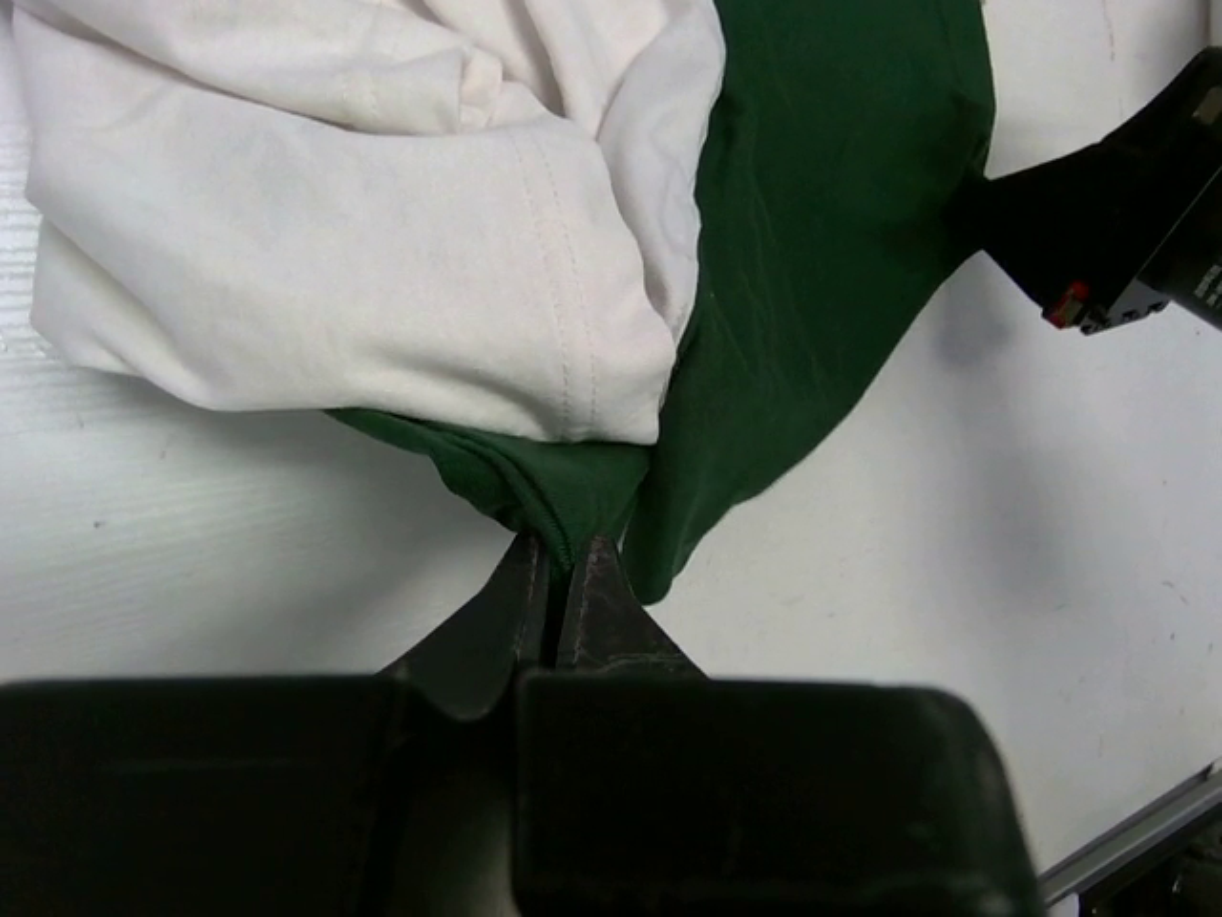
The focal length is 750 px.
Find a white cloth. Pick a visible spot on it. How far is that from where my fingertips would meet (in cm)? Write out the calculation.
Where the fingertips would meet: pixel (569, 550), depth ≈ 14.9 cm
White cloth: pixel (417, 209), depth ≈ 17.1 cm
Ahead = object depth - fingertip depth = 17.1 - 14.9 = 2.2 cm
Right of the fingertips ≈ -3.6 cm
Down from the fingertips ≈ -7.5 cm
Total distance = sqrt(ahead^2 + right^2 + down^2) = sqrt(2.2^2 + (-3.6)^2 + (-7.5)^2) = 8.6 cm
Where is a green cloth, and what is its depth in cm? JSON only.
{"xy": [850, 123], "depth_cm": 32.1}
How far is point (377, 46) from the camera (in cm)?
18.4
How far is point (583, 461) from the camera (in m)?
0.182
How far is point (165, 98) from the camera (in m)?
0.166
